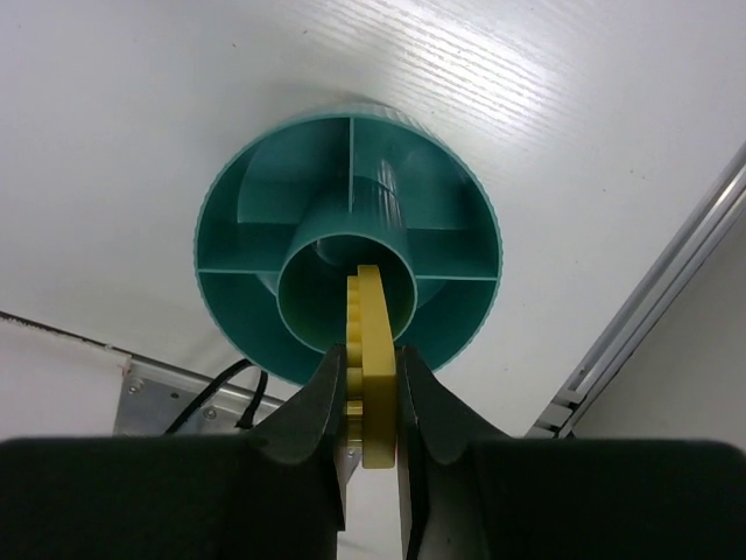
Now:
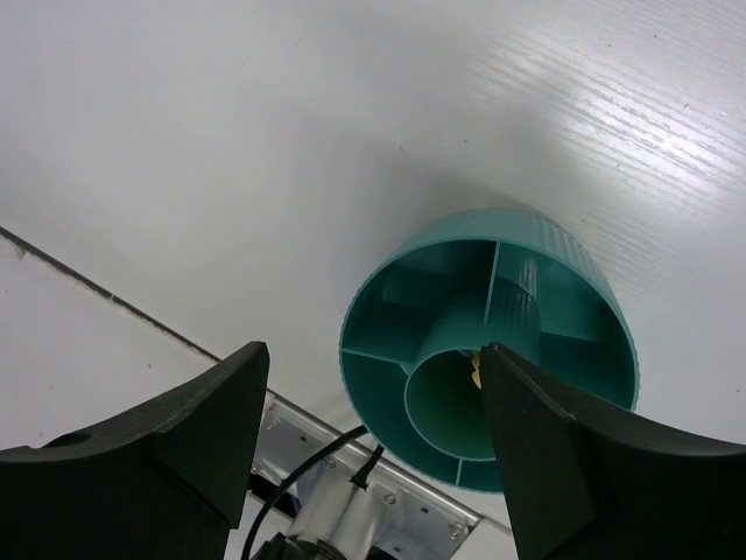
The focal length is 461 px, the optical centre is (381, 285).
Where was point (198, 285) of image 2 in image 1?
[3, 239]
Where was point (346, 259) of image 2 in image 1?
[190, 183]
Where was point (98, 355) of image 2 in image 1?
out of view
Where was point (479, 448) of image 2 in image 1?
hidden
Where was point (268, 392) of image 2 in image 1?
[122, 353]
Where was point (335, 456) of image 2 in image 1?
[213, 405]
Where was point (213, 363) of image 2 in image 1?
[45, 332]
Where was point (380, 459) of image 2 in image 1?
[263, 397]
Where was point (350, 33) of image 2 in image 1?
out of view
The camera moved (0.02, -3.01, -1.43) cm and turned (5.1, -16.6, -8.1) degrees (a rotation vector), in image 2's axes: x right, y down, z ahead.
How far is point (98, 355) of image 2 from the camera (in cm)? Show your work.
Match in image 1: out of view, so can't triangulate
Depth by eye ≈ 45.0 cm
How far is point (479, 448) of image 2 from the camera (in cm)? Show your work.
Match in image 1: hidden, so can't triangulate
Depth by eye ≈ 22.3 cm
